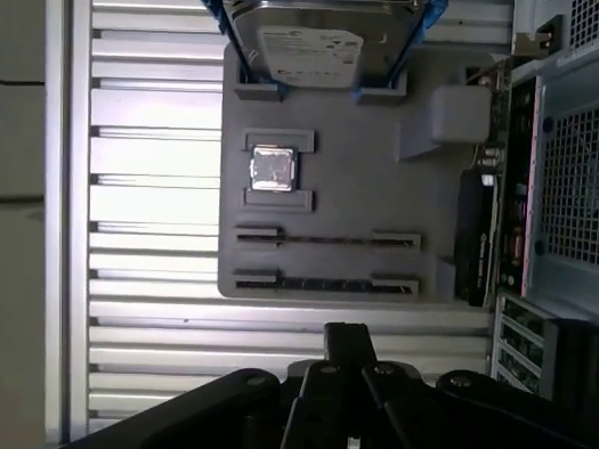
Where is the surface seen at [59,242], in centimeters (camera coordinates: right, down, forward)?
(-19.5, 1.4, 37.3)

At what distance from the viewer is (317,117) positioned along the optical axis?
1.170ft

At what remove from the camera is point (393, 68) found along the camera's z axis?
297 millimetres

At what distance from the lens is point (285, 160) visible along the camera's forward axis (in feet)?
1.146

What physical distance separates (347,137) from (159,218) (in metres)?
0.167

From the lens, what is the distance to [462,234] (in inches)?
12.59

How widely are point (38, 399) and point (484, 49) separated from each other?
1.338 metres

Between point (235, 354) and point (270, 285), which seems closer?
point (270, 285)

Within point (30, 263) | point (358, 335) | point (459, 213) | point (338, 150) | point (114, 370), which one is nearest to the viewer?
point (358, 335)

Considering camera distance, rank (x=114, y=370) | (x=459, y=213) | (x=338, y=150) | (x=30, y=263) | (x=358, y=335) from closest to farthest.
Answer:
1. (x=358, y=335)
2. (x=459, y=213)
3. (x=338, y=150)
4. (x=114, y=370)
5. (x=30, y=263)

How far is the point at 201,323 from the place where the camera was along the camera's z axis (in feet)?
1.248

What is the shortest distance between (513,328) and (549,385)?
90mm

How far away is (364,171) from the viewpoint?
359mm

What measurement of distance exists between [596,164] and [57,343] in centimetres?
41.0

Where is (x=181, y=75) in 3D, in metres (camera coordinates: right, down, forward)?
(-0.095, -0.121, 0.366)

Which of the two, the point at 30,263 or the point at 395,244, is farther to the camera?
the point at 30,263

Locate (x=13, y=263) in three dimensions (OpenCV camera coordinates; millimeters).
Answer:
(-737, 101, 1179)

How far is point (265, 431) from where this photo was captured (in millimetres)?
106

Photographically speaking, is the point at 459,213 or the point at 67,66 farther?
the point at 67,66

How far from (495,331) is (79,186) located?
362 mm

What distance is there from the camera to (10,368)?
1204 mm

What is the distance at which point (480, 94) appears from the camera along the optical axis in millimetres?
220

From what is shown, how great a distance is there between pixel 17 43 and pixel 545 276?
129.8 cm
